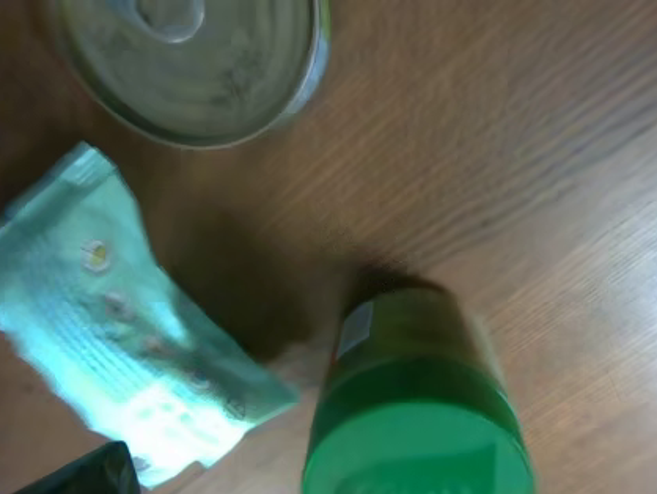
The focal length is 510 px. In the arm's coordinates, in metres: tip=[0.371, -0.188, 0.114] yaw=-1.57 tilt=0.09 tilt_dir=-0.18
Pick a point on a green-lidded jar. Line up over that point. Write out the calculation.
Green-lidded jar: pixel (415, 449)
Spot straight below the gripper: (399, 268)
Error right in the picture ≈ 0.004 m
Error up in the picture ≈ -0.023 m
Picture right, in the arm's axes = (cos(yaw), sin(yaw)) = (cos(-1.57), sin(-1.57)) = (0.001, -1.000)
Picture up, in the arm's axes = (-sin(yaw), cos(yaw)) = (1.000, 0.001)
Move = error right · picture right + error up · picture up = 0.004 · (0.001, -1.000) + (-0.023) · (1.000, 0.001) = (-0.023, -0.004) m
Target = tip + move = (0.371, -0.188) + (-0.023, -0.004) = (0.348, -0.192) m
Length of the move = √((-0.023)² + (-0.004)²) = 0.023 m
Lined up before the move (within 0.02 m)? 0.023 ≥ 0.02, so no
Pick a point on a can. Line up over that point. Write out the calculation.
Can: pixel (195, 57)
Spot straight below the gripper: (399, 268)
Error right in the picture ≈ -0.060 m
Error up in the picture ≈ 0.077 m
Picture right, in the arm's axes = (cos(yaw), sin(yaw)) = (cos(-1.57), sin(-1.57)) = (0.001, -1.000)
Picture up, in the arm's axes = (-sin(yaw), cos(yaw)) = (1.000, 0.001)
Move = error right · picture right + error up · picture up = -0.060 · (0.001, -1.000) + 0.077 · (1.000, 0.001) = (0.077, 0.060) m
Target = tip + move = (0.371, -0.188) + (0.077, 0.060) = (0.448, -0.128) m
Length of the move = √(0.077² + 0.060²) = 0.098 m
Lined up before the move (within 0.02 m)? 0.098 ≥ 0.02, so no
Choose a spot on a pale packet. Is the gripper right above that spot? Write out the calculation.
Pale packet: pixel (110, 321)
Spot straight below the gripper: (399, 268)
Error right in the picture ≈ -0.097 m
Error up in the picture ≈ -0.006 m
Picture right, in the arm's axes = (cos(yaw), sin(yaw)) = (cos(-1.57), sin(-1.57)) = (0.001, -1.000)
Picture up, in the arm's axes = (-sin(yaw), cos(yaw)) = (1.000, 0.001)
Move = error right · picture right + error up · picture up = -0.097 · (0.001, -1.000) + (-0.006) · (1.000, 0.001) = (-0.006, 0.097) m
Target = tip + move = (0.371, -0.188) + (-0.006, 0.097) = (0.365, -0.091) m
Length of the move = √((-0.006)² + 0.097²) = 0.097 m
Lined up (within 0.02 m)? 0.097 ≥ 0.02, so no
